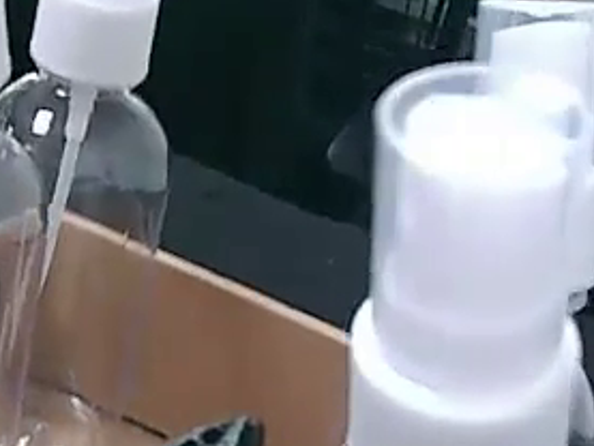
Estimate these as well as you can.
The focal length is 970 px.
**Question:** Depth of the surface at <329, 296> from the viewer? Roughly is fine. Don't use digits.
**Answer:** Thirteen inches.

**Question:** Is the surface at <215, 198> nearer the camera than the surface at <168, 290>, or is it the reverse?
**Answer:** The surface at <168, 290>.

**Question:** From where this photo was taken, how far away is the surface at <299, 262>? Roughly is fine. Don't use digits.
**Answer:** Fourteen inches.

**Question:** what depth is the surface at <251, 245> at
Roughly is fine. Don't use digits.
**Answer:** Fourteen inches.

